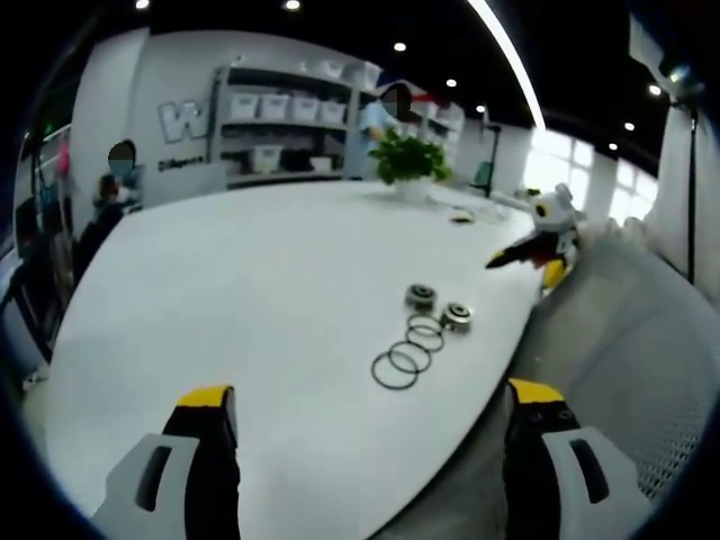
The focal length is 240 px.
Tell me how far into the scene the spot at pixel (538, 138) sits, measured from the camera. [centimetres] 339.1 cm
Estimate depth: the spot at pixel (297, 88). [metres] 2.044 m
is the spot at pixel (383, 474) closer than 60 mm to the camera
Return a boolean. false
